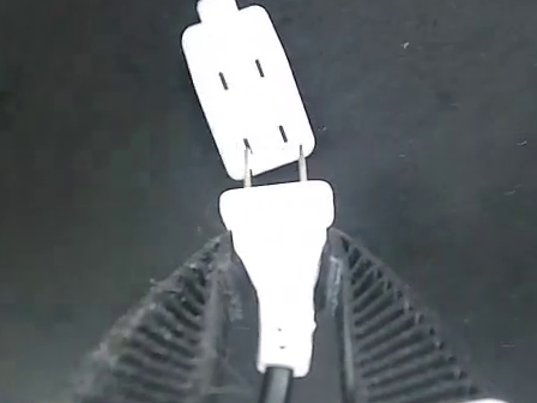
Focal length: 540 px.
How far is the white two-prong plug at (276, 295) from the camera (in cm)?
12.2
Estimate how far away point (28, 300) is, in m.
0.19
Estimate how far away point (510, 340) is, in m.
0.23
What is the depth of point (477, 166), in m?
0.21
